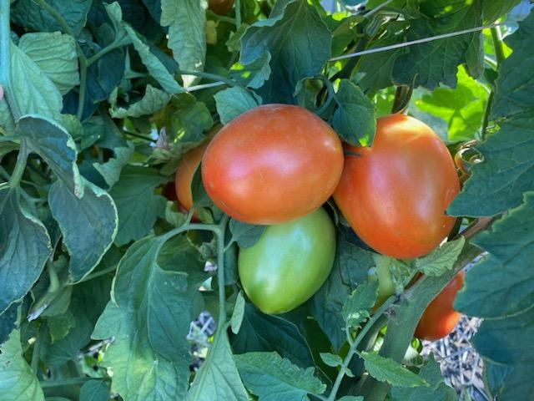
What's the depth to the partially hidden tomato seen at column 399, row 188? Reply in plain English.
In this image, the depth of the partially hidden tomato seen at column 399, row 188 is roughly 42.6 cm.

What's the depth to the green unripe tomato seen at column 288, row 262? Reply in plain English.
In this image, the depth of the green unripe tomato seen at column 288, row 262 is roughly 46.0 cm.

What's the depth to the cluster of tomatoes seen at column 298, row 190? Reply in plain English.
In this image, the depth of the cluster of tomatoes seen at column 298, row 190 is roughly 41.9 cm.

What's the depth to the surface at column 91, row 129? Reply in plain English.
In this image, the depth of the surface at column 91, row 129 is roughly 49.0 cm.

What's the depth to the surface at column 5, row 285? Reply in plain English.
In this image, the depth of the surface at column 5, row 285 is roughly 43.9 cm.

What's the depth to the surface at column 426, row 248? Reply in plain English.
In this image, the depth of the surface at column 426, row 248 is roughly 43.4 cm.

